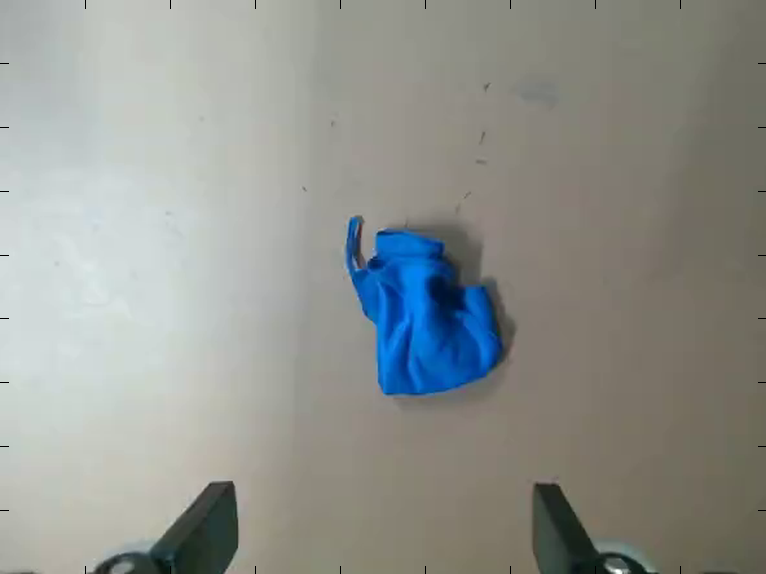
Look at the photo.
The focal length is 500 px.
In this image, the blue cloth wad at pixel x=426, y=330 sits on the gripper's right.
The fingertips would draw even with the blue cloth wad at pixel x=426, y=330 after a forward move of 25 centimetres.
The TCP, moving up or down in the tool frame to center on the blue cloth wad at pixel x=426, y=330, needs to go 1 centimetre up.
